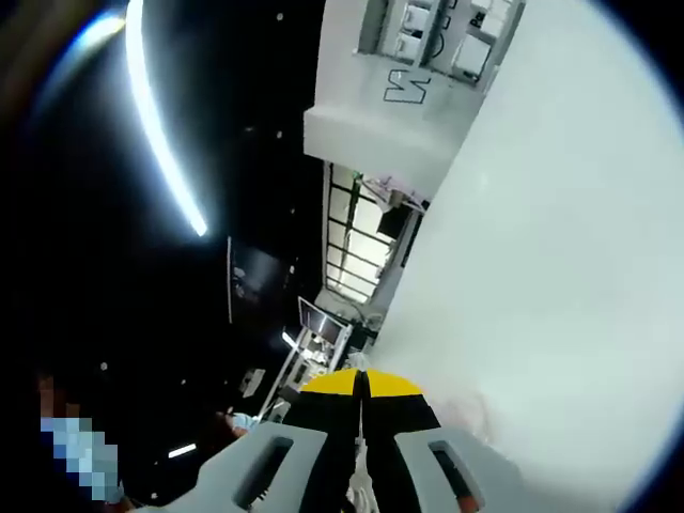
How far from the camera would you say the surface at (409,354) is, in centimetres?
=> 39.6
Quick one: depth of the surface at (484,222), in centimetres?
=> 29.9
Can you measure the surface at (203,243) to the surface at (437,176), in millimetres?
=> 2921
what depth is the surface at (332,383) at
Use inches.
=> 3.7
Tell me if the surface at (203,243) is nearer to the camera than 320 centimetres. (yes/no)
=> yes
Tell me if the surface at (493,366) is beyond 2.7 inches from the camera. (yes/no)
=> yes
